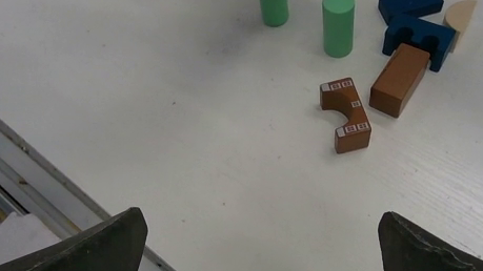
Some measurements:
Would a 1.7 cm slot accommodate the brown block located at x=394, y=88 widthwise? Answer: No
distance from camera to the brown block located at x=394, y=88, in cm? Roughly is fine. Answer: 36 cm
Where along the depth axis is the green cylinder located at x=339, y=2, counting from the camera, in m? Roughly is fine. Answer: 0.37 m
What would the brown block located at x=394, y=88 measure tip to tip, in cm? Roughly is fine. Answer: 7 cm
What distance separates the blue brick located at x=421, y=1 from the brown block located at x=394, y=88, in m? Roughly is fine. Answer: 0.13 m
